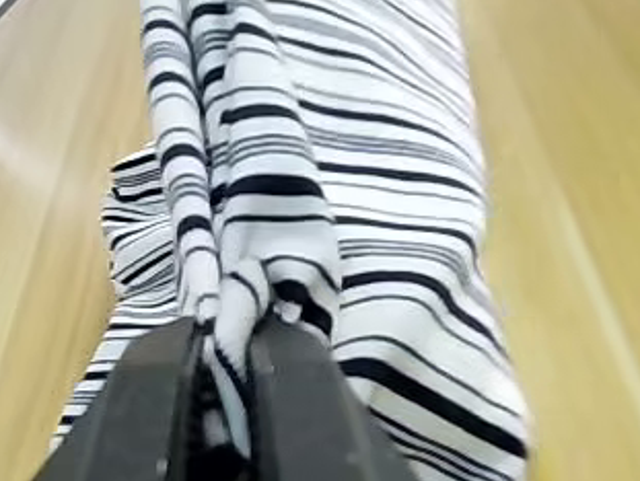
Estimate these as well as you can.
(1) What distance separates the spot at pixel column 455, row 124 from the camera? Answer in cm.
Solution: About 20.9 cm
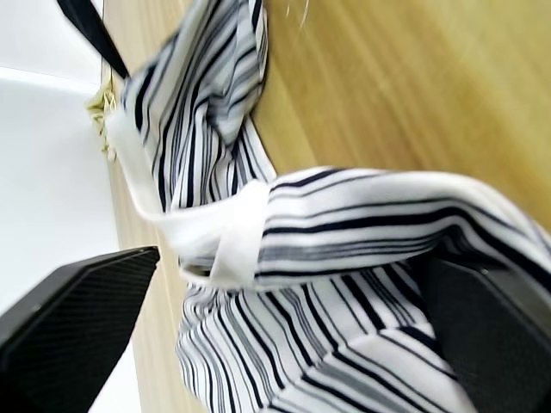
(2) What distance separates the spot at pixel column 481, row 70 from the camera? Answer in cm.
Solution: About 7.7 cm
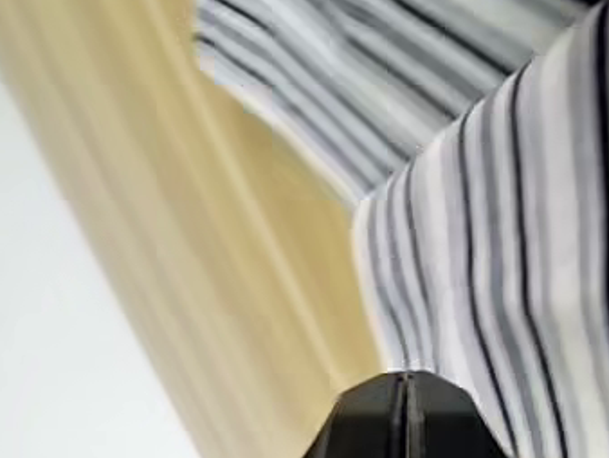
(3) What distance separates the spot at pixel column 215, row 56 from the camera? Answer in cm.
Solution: About 26.7 cm
